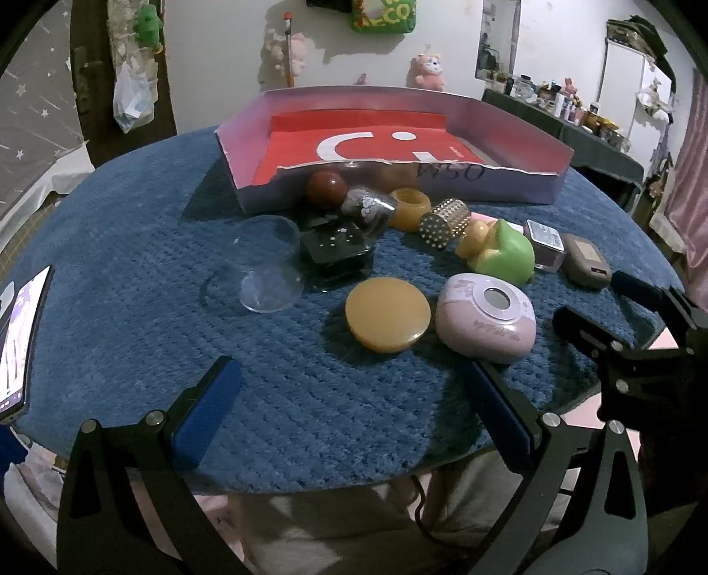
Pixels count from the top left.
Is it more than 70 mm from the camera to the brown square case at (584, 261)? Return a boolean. True
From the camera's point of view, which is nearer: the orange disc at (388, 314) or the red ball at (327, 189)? The orange disc.
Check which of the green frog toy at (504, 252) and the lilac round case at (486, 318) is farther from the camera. The green frog toy.
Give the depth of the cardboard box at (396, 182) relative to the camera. 188 mm.
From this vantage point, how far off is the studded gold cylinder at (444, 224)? 157 mm.
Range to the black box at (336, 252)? 137 mm.
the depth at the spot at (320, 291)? 145 mm.
